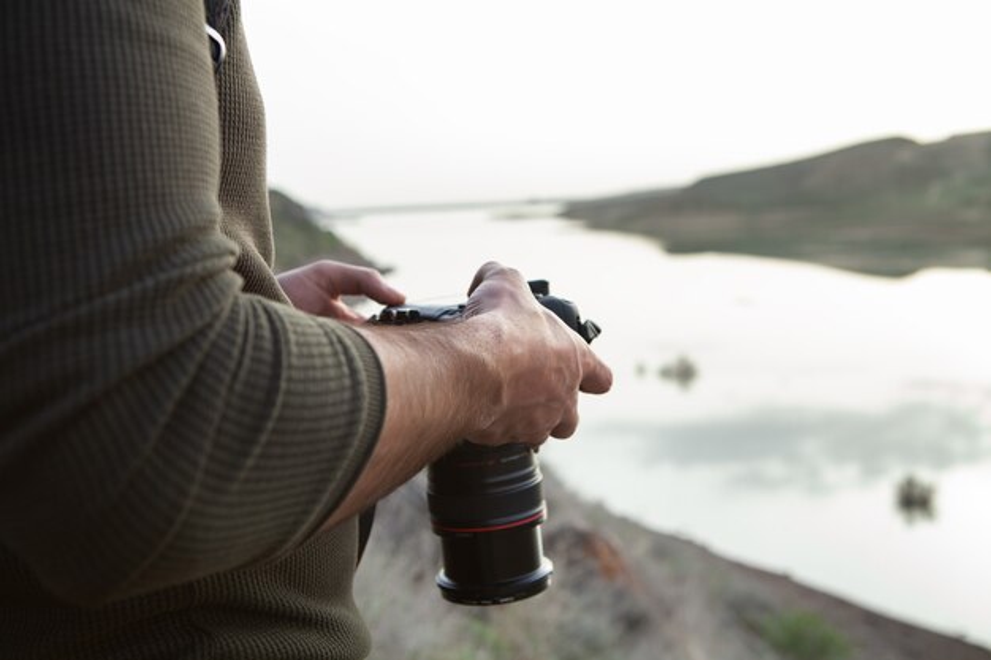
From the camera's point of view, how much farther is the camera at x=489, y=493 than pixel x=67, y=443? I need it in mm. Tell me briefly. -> 333 millimetres more distance.
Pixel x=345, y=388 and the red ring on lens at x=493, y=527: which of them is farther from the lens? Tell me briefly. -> I'd go with the red ring on lens at x=493, y=527.
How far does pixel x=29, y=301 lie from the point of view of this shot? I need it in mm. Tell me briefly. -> Approximately 796 millimetres.
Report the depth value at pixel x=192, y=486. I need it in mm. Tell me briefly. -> Maybe 824 millimetres.
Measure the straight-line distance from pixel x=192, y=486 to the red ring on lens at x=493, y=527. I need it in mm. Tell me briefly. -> About 360 millimetres.
